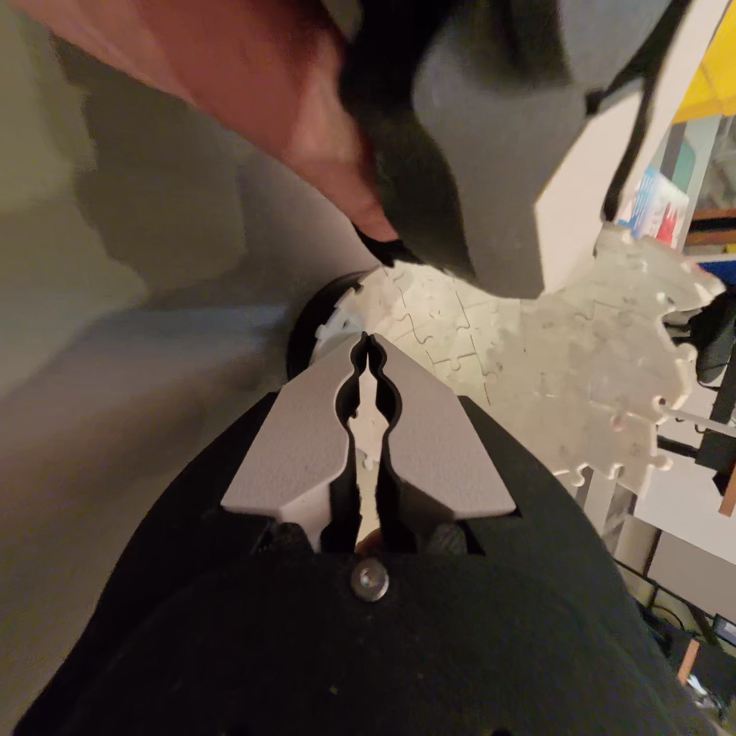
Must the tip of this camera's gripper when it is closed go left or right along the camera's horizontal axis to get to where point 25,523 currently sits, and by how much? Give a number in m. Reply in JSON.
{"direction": "left", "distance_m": 0.114}

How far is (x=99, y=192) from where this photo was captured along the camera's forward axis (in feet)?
0.312

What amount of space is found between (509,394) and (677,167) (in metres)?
0.445

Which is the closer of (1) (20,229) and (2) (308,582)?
(2) (308,582)

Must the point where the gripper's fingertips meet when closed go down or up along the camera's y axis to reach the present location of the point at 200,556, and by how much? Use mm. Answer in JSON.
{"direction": "down", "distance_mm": 49}

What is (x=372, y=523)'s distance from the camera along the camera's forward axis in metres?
0.200

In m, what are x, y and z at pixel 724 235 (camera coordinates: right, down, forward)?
(2.022, -0.751, 1.752)

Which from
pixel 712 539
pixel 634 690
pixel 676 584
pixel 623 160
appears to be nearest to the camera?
pixel 634 690

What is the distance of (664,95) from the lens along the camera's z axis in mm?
62

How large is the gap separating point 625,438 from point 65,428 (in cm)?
20.2

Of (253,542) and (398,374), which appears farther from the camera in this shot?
(398,374)

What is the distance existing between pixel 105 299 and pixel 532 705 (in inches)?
5.51

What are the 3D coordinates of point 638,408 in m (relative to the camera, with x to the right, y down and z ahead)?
(0.103, 0.015, 0.118)

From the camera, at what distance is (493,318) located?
15.1 centimetres

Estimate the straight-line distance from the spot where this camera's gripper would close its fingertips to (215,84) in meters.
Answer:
0.116

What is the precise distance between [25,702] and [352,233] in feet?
0.732

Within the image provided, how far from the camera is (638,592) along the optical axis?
373.0cm

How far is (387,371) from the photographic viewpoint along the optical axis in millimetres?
106

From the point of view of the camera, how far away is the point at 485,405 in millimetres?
166

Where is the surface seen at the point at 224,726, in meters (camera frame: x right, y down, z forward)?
(-0.017, 0.043, 0.037)

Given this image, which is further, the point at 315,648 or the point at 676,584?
the point at 676,584

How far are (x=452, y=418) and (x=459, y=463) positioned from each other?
0.052 feet

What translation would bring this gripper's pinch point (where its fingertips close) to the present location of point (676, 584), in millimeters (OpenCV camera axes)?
(3659, 2581, 3516)

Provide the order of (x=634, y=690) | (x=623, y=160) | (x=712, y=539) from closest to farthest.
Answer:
(x=634, y=690), (x=623, y=160), (x=712, y=539)

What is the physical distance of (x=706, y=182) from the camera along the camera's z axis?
269.5cm

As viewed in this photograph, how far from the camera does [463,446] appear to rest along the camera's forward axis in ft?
0.258

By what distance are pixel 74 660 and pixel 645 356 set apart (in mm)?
164
